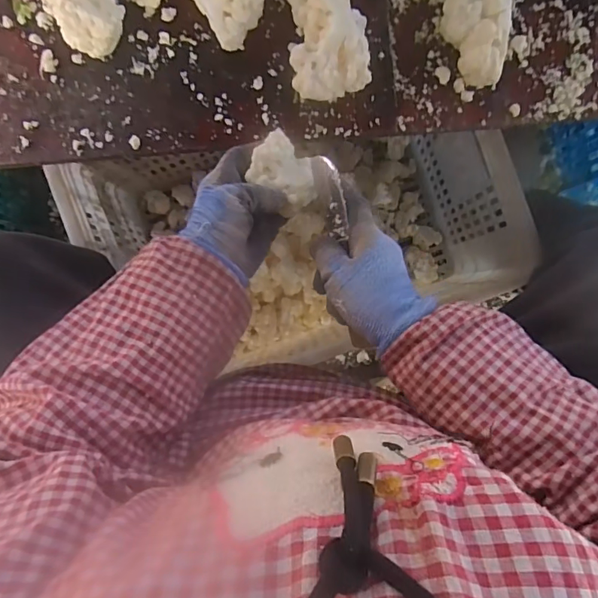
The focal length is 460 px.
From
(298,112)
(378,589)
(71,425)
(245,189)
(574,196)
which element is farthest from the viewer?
(574,196)

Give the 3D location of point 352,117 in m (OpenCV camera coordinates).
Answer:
(0.050, -0.169, 0.429)

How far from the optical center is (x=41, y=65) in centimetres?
42.8

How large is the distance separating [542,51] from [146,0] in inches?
14.45

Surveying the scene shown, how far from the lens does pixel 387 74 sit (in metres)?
0.43

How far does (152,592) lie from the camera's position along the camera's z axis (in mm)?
144

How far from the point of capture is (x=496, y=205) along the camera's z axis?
0.57 m

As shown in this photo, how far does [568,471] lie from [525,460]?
0.085 ft

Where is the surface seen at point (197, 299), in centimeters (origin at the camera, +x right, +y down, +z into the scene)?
(-7.4, 0.1, 33.7)

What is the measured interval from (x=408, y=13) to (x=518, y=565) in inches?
17.69

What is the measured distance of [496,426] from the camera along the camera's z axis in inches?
11.94

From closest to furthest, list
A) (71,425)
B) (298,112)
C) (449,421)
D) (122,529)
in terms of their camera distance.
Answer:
(122,529), (71,425), (449,421), (298,112)

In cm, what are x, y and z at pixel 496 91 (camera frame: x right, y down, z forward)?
(18.5, -19.5, 43.1)

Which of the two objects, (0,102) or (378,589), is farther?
(0,102)

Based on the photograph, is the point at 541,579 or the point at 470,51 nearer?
the point at 541,579

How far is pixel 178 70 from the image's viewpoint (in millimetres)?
429

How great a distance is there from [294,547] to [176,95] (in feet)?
1.32

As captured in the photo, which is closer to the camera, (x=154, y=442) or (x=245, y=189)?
(x=154, y=442)

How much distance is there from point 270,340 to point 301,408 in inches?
15.35

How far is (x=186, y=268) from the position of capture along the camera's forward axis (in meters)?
0.34

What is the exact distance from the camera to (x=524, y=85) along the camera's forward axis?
0.43 meters

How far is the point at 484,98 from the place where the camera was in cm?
43.1

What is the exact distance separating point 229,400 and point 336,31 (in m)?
0.31
